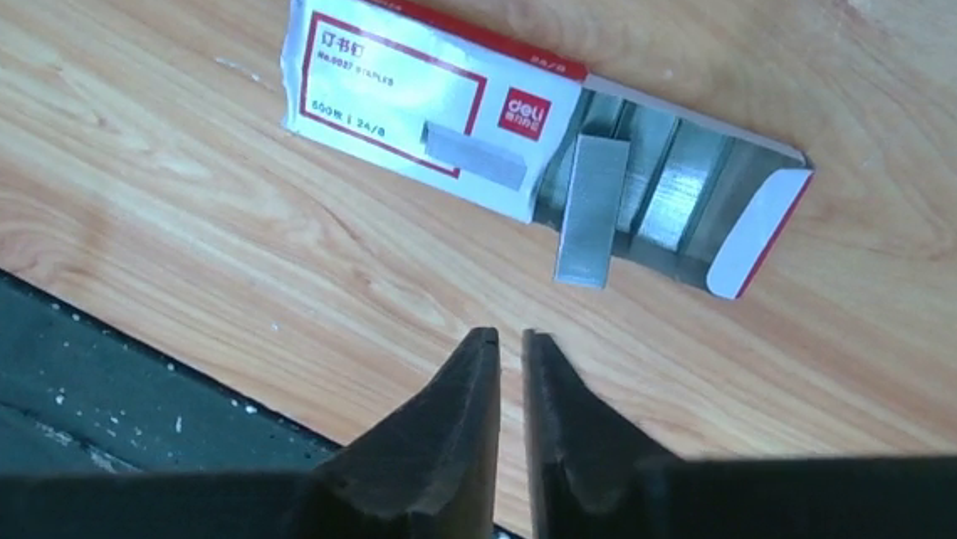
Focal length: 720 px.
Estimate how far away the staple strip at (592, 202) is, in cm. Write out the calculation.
Physical span ≈ 3.6 cm
Edges: (579, 286), (603, 139)
Span in pixels = √((603 - 579)² + (286 - 139)²) = 149 px
Depth = focal length · physical span / span in pixels = 720 · 3.6 / 149 = 17.4 cm
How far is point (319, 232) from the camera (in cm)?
20.9
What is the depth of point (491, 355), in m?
0.124
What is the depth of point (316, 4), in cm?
16.0
